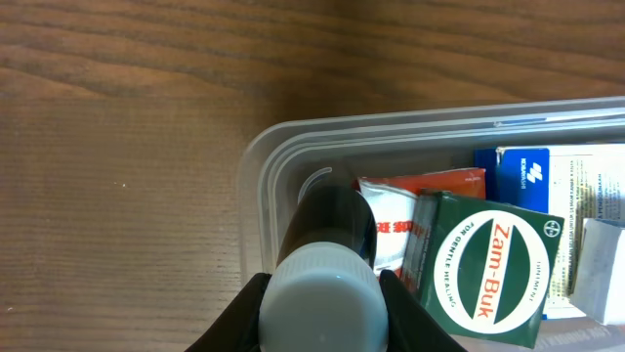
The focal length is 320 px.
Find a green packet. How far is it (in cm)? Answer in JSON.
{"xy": [482, 244], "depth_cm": 15.1}
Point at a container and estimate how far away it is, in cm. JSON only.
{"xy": [417, 142], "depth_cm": 20.9}
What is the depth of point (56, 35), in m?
0.193
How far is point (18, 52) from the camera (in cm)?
19.2
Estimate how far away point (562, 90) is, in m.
0.216
